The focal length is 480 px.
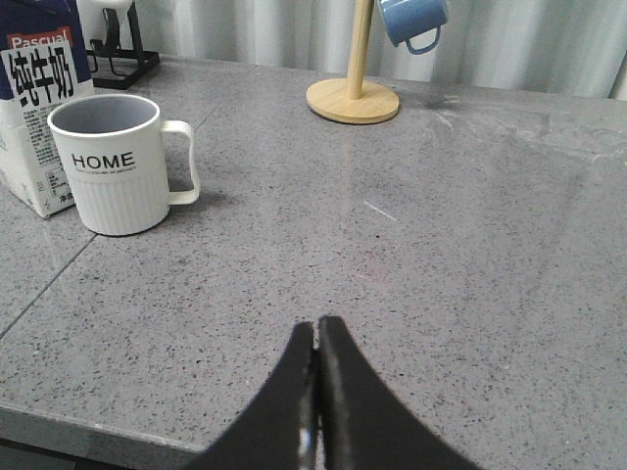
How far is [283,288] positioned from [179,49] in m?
0.618

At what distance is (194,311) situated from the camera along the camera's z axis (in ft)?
1.143

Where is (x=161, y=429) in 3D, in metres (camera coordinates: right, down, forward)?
(-0.085, 0.117, 0.276)

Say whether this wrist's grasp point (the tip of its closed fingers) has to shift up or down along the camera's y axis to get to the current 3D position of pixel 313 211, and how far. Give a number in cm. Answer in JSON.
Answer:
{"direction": "up", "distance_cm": 4.3}

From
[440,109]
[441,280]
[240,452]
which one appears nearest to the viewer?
[240,452]

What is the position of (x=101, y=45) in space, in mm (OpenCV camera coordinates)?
(-275, -234, 640)

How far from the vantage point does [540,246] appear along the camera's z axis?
16.78 inches

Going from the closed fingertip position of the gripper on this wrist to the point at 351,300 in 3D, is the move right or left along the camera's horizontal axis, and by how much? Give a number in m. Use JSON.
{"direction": "right", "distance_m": 0.028}

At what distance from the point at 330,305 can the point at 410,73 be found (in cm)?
55.3

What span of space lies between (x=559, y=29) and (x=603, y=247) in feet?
1.399

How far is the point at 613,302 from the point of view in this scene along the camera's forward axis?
0.374 metres

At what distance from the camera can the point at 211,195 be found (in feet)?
1.548

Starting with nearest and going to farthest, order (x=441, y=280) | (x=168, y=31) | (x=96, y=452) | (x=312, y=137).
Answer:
(x=96, y=452) < (x=441, y=280) < (x=312, y=137) < (x=168, y=31)

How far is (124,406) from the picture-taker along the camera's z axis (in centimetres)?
28.6

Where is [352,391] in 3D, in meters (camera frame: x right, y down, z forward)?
(0.007, 0.028, 0.081)

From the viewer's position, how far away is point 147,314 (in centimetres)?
34.4

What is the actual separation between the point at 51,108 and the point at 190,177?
14.1 cm

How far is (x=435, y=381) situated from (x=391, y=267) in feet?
0.356

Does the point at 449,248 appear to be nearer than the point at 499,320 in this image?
No

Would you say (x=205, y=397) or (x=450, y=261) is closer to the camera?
(x=205, y=397)

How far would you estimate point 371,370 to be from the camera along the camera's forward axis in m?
0.089

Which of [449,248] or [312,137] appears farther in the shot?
[312,137]

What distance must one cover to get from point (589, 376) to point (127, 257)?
346 mm

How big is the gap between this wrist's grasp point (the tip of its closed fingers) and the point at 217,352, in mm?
220

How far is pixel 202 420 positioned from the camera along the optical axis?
0.281 m

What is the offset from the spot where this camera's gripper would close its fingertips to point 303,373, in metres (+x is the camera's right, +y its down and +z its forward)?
(-0.004, -0.005, -0.029)

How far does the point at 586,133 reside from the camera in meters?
0.619
